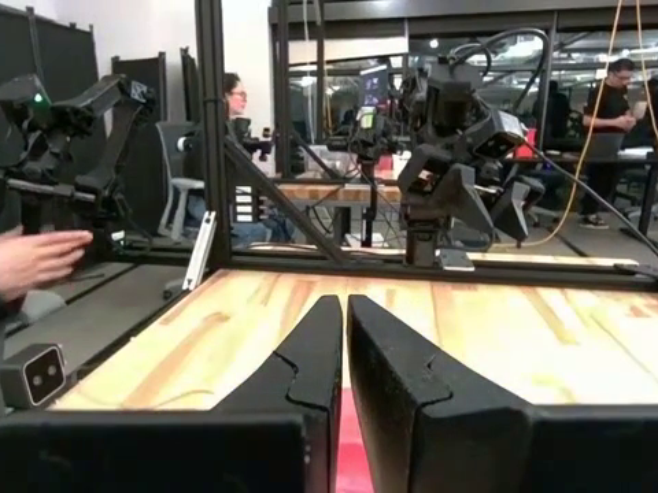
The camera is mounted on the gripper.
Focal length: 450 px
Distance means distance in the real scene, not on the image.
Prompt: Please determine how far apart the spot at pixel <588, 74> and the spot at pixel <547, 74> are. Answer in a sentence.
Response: The distance separating the spot at pixel <588, 74> and the spot at pixel <547, 74> is roughly 1.1ft.

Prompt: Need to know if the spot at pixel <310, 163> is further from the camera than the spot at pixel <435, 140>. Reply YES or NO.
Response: YES.

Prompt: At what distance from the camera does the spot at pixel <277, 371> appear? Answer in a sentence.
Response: In this image, the depth of the spot at pixel <277, 371> is roughly 0.2ft.

